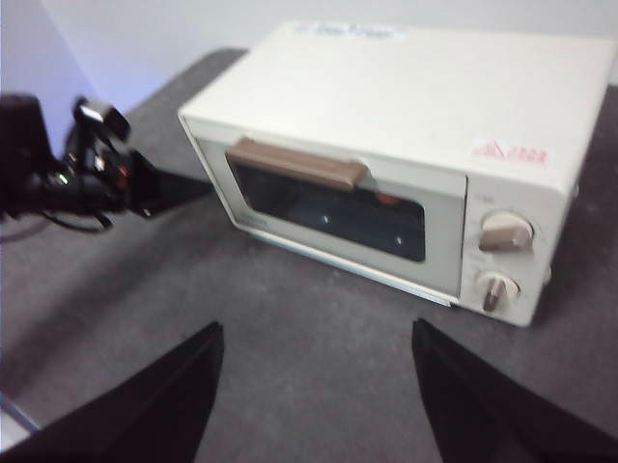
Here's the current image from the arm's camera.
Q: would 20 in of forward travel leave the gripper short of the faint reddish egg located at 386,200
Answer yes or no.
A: No
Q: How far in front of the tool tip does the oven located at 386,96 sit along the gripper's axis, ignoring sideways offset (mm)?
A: 298 mm along the approach axis.
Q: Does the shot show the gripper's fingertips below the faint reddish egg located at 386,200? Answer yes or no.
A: Yes.
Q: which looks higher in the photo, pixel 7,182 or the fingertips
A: Pixel 7,182 is higher in the photo.
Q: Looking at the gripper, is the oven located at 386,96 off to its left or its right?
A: Right, judging by the image.
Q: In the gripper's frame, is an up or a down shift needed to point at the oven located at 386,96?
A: For pointing at the oven located at 386,96, the required vertical shift in the gripper frame is up.
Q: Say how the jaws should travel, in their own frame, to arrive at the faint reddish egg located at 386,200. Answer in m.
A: Go 0.061 m to the right, 0.042 m down and 0.263 m forward.
